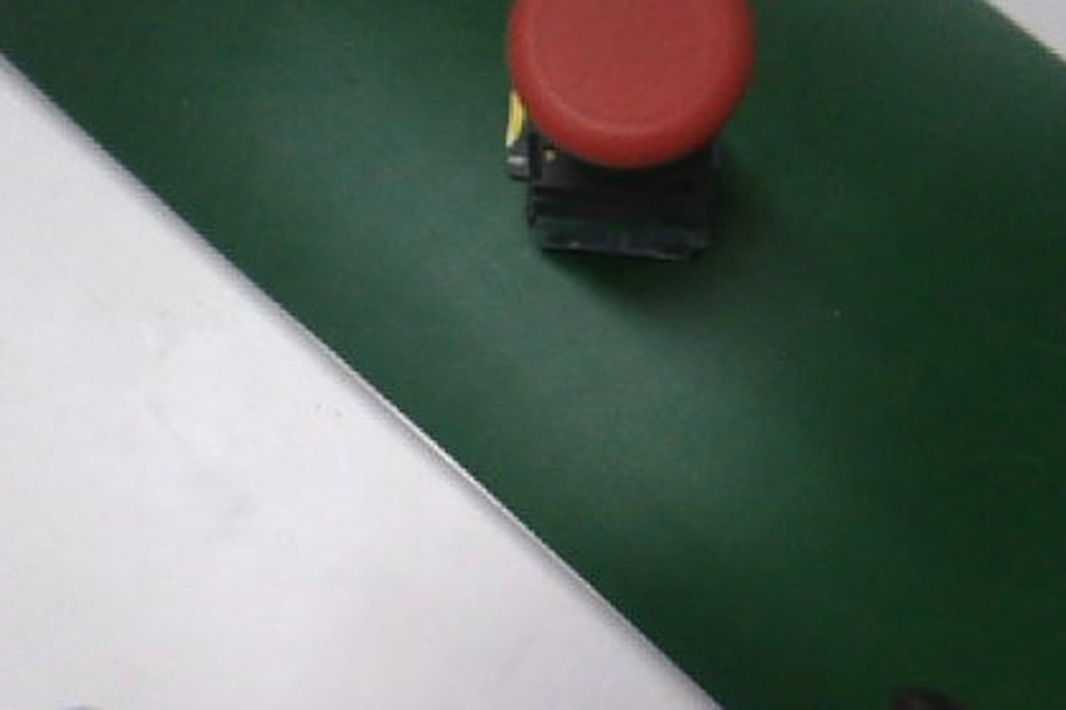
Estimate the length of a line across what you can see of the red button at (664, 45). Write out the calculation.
Actual size ≈ 3.7 cm
Edge pixels: (510, 45), (751, 45)
Apparent size = 751 − 510 = 241 px
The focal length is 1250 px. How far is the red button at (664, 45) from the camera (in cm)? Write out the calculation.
Distance = focal length × actual size ÷ apparent size = 1250 × 3.7 ÷ 241 = 19.2 cm
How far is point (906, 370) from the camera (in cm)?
25.7
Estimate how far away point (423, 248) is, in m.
0.267
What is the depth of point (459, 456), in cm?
26.2
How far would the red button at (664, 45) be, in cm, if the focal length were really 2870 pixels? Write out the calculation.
Distance = focal length × actual size ÷ apparent size = 2870 × 3.7 ÷ 241 = 44.1 cm
